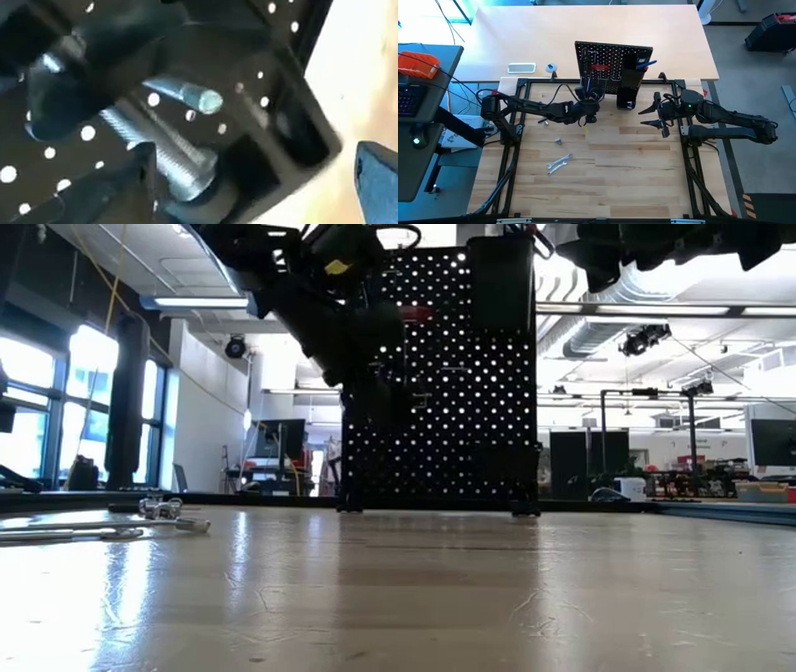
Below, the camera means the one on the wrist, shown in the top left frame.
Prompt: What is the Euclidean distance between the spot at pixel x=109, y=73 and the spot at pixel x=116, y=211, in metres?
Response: Best guess: 0.048 m.

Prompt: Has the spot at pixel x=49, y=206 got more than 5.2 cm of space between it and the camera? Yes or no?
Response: Yes.

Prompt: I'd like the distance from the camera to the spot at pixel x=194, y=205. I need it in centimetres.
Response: 13.8 cm or so.

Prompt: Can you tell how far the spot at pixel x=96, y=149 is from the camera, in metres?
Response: Approximately 0.196 m.

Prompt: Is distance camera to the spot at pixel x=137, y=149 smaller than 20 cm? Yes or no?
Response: Yes.

